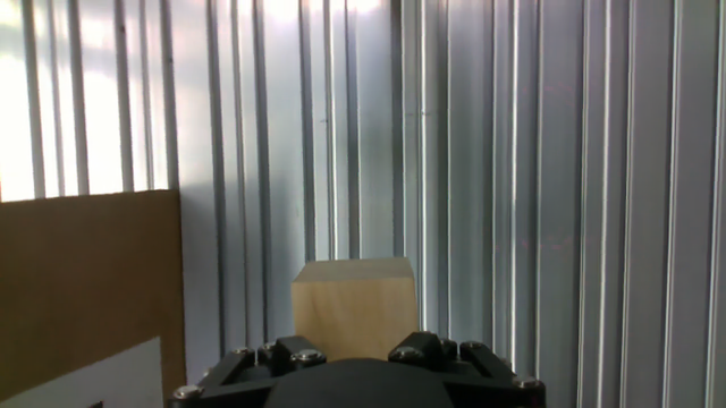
the point at [146, 183] depth - 45.8 centimetres.
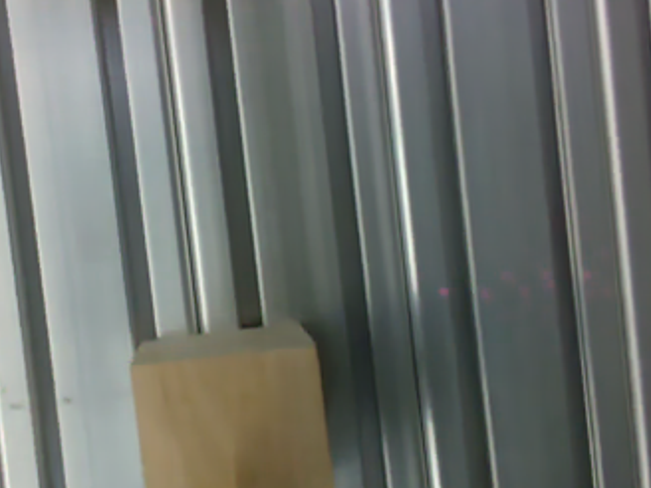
the point at [382, 2] depth - 33.4 centimetres.
